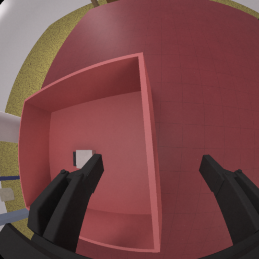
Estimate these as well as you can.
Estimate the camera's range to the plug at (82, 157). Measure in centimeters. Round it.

around 19 cm

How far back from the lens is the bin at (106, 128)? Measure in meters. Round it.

around 0.20 m

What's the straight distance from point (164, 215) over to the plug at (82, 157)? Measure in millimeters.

around 167 mm

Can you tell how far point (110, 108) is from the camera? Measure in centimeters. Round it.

around 20 cm

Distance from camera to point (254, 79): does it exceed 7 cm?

yes

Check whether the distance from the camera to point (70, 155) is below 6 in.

no

